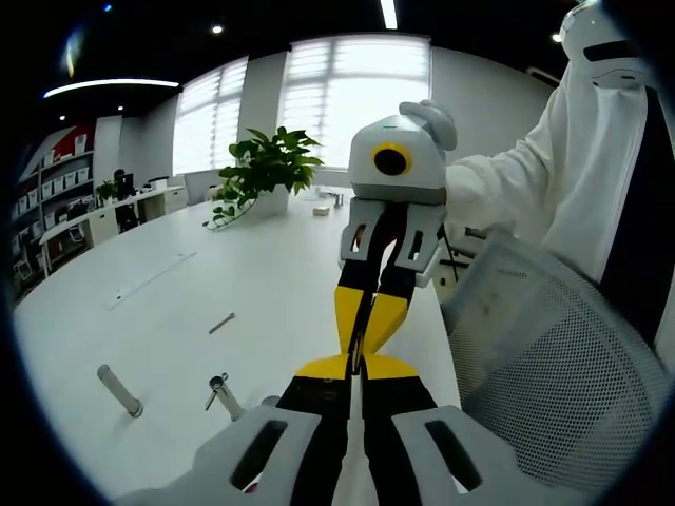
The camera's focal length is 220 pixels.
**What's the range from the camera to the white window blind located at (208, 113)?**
92.2 inches

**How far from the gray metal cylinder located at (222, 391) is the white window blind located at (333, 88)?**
108.5 inches

